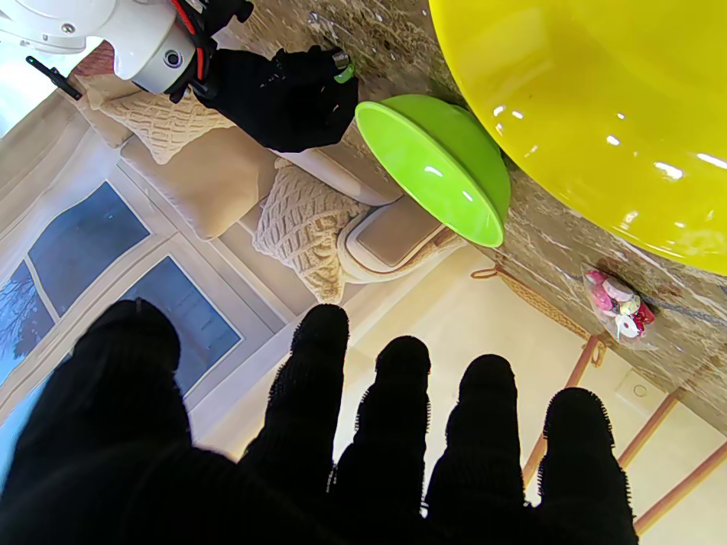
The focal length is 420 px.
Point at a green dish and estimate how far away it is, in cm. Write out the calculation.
Location: (430, 144)
Edges: (390, 98), (503, 225)
Span in pixels = sqrt((503 - 390)**2 + (225 - 98)**2) = 170 px
Real span ~ 11.1 cm
Distance from the camera = focal length * real span / span in pixels = 420 * 11.1 / 170 = 27.4 cm
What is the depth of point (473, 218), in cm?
33.1
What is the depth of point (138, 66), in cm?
30.5
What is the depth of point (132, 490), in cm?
4.8
